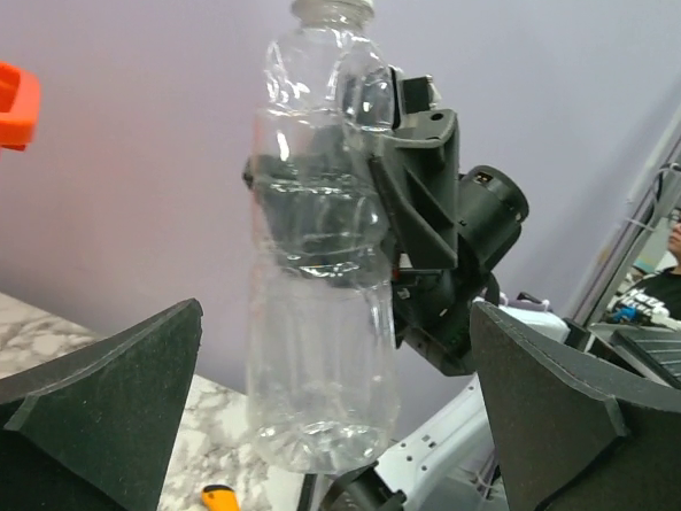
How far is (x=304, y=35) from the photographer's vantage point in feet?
0.537

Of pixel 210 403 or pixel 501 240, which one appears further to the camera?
pixel 210 403

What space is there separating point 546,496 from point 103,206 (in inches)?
31.40

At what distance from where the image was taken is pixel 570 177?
2.179 ft

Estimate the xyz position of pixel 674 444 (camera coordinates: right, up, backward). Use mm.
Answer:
(41, -23, -53)

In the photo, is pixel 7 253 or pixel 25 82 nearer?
pixel 25 82

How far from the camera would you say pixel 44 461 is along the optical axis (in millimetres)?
76

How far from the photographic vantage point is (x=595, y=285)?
2.213 feet

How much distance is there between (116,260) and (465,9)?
2.208 feet

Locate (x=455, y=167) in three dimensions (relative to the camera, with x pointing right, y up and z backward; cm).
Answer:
(6.1, 4.7, -23.6)

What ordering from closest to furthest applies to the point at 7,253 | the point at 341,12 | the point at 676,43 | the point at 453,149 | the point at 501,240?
the point at 341,12 < the point at 453,149 < the point at 501,240 < the point at 676,43 < the point at 7,253

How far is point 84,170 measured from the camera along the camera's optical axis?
2.415ft

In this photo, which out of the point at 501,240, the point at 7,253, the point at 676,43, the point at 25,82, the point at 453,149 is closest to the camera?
the point at 453,149

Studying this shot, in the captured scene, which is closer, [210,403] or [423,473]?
[423,473]

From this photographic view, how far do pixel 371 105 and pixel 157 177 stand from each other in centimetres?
64.5

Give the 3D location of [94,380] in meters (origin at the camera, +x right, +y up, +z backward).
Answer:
(-0.049, -0.025, -0.090)

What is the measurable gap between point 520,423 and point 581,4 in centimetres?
69.7

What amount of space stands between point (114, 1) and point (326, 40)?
0.672 m

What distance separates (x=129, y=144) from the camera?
719mm

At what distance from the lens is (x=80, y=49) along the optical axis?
2.263 ft

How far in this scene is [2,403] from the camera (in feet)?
0.226

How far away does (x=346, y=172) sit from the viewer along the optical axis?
0.159m

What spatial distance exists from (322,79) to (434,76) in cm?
54.3
